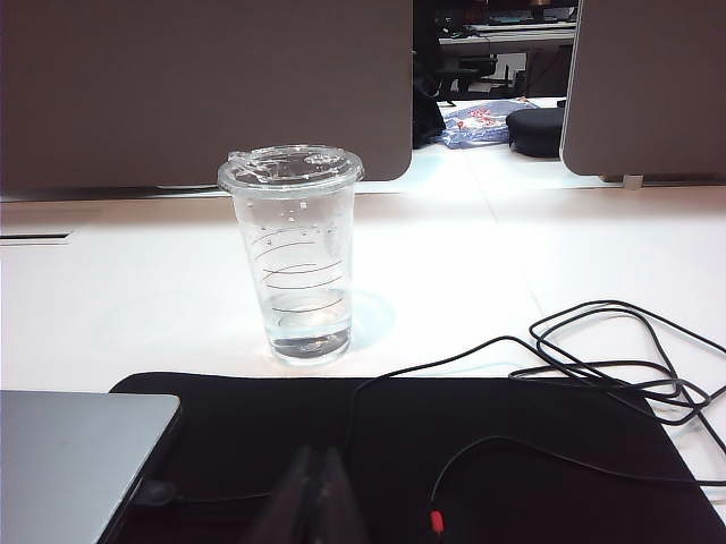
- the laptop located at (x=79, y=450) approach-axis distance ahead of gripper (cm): 12.6
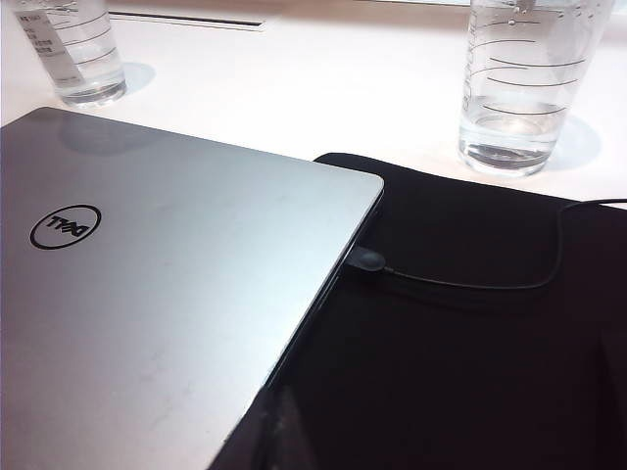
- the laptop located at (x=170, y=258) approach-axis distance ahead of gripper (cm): 13.3
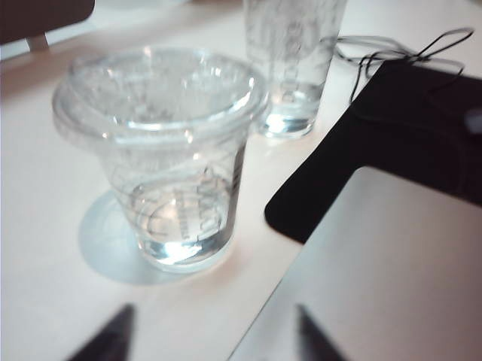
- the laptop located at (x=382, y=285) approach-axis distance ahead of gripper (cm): 6.5
